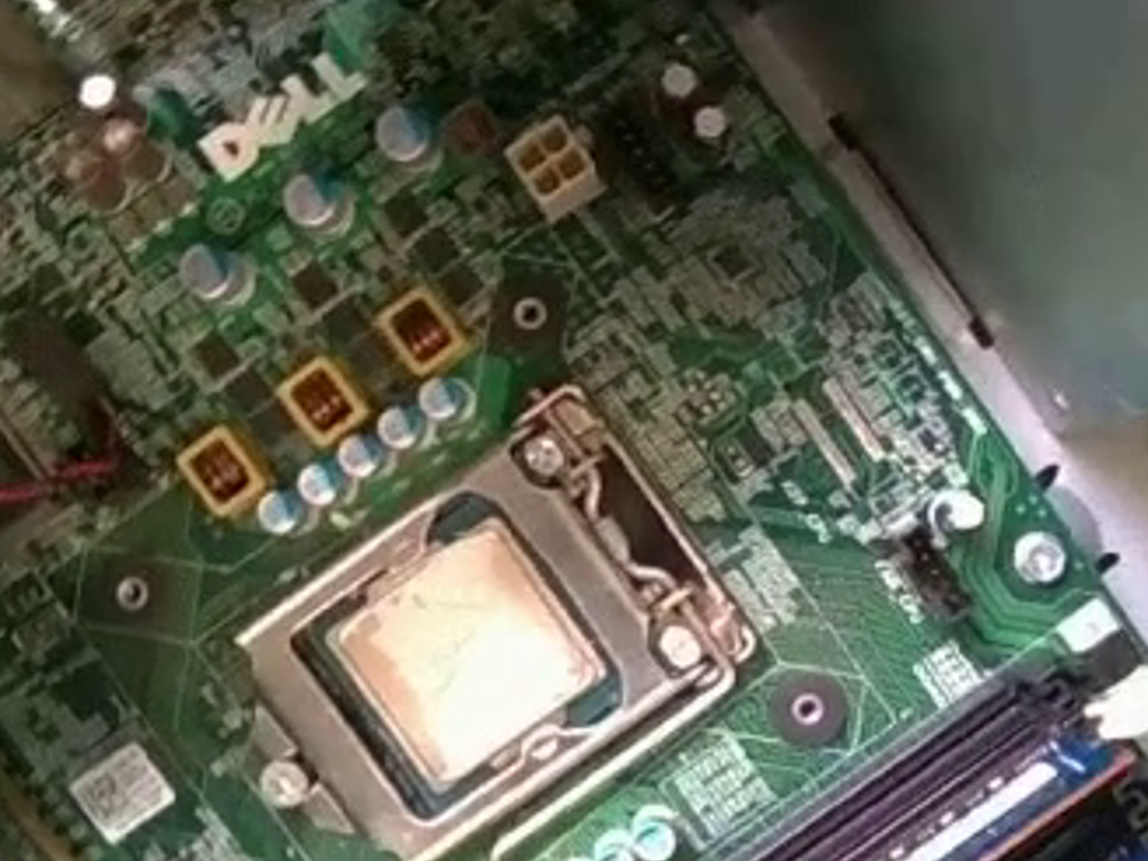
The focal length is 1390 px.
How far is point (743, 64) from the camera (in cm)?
21.2
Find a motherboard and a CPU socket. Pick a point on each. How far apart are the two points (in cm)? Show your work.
Motherboard: pixel (264, 607), depth ≈ 21.1 cm
CPU socket: pixel (512, 642), depth ≈ 21.0 cm
Gap in the image plane ≈ 3.9 cm
Depth gap = 21.1 − 21.0 = 0.1 cm
Distance = √(gap in the image plane² + depth gap²) = √(3.9² + 0.1²) = 3.9 cm
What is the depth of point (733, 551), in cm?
21.6
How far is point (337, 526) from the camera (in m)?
0.212
